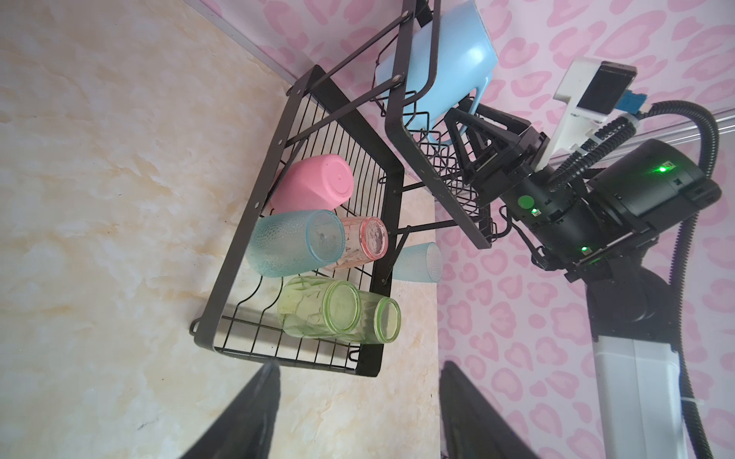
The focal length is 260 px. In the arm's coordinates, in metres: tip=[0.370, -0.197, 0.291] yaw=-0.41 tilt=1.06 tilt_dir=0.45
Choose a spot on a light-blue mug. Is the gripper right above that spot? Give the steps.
Light-blue mug: pixel (468, 58)
Where the gripper would land: (150, 330)
Gap right in the image ≈ 0.133 m
Gap up in the image ≈ 0.227 m
Image right, in the arm's axes = (cos(yaw), sin(yaw)) = (cos(-0.41), sin(-0.41)) = (0.917, -0.399)
Image up, in the arm's axes = (-sin(yaw), cos(yaw)) = (0.399, 0.917)
Move = gap right * image right + gap up * image up = 0.133 * (0.917, -0.399) + 0.227 * (0.399, 0.917) = (0.213, 0.155) m
New position = tip + move = (0.370, -0.197) + (0.213, 0.155) = (0.583, -0.042) m
Length of the move = sqrt(0.213^2 + 0.155^2) = 0.263 m
Lined up (within 0.02 m)? 0.263 >= 0.02, so no
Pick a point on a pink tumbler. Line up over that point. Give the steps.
Pink tumbler: pixel (317, 184)
Where the gripper would land: (150, 330)
Gap right in the image ≈ 0.111 m
Gap up in the image ≈ 0.155 m
Image right, in the arm's axes = (cos(yaw), sin(yaw)) = (cos(-0.41), sin(-0.41)) = (0.917, -0.399)
Image up, in the arm's axes = (-sin(yaw), cos(yaw)) = (0.399, 0.917)
Move = gap right * image right + gap up * image up = 0.111 * (0.917, -0.399) + 0.155 * (0.399, 0.917) = (0.164, 0.098) m
New position = tip + move = (0.370, -0.197) + (0.164, 0.098) = (0.534, -0.099) m
Length of the move = sqrt(0.164^2 + 0.098^2) = 0.191 m
Already lined up (within 0.02 m)? 0.191 >= 0.02, so no
